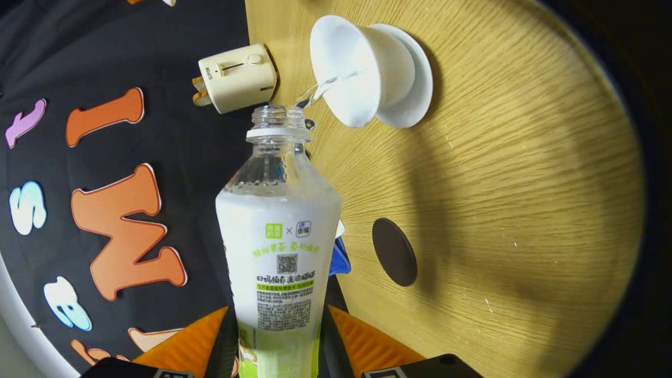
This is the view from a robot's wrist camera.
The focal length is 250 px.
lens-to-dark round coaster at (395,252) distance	26.3 cm
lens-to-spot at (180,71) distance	53.6 cm
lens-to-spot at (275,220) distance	8.6 cm
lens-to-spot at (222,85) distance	42.1 cm
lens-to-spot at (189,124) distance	54.8 cm
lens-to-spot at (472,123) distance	11.9 cm
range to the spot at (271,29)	36.3 cm
